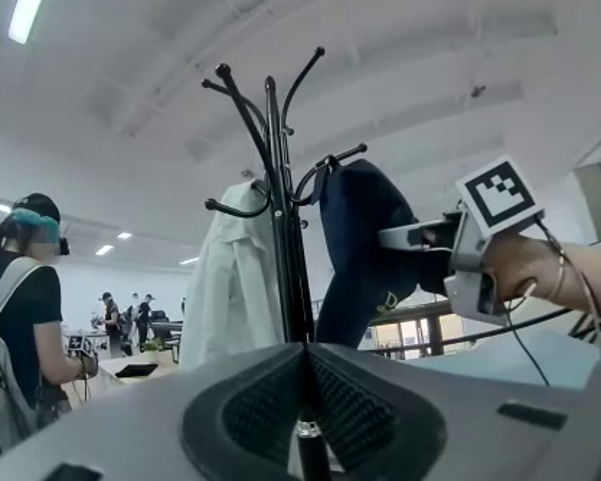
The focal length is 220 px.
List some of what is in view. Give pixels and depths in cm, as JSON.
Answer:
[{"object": "garment", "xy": [356, 241], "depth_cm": 27.3}]

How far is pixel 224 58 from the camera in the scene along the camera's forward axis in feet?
5.663

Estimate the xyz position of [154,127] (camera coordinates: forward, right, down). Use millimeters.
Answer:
(2414, -1976, -1523)

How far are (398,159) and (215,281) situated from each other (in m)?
4.425

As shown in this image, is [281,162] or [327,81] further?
[327,81]

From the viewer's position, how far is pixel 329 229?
0.293m

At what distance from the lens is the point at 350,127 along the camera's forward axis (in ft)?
10.529

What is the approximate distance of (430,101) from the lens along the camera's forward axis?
264.6 cm

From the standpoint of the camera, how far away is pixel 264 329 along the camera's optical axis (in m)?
0.408

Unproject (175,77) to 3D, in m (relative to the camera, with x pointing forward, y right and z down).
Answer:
(1.791, -1.346, -1.744)

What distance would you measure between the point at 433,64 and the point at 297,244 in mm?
3277

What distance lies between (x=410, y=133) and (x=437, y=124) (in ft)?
1.618

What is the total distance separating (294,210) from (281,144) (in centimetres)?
15.2

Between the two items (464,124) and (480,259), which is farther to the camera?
(464,124)

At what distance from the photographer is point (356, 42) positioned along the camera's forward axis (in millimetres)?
1827

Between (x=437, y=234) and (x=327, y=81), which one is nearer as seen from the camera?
(x=437, y=234)

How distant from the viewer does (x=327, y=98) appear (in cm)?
261.6

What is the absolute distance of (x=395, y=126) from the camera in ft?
10.467
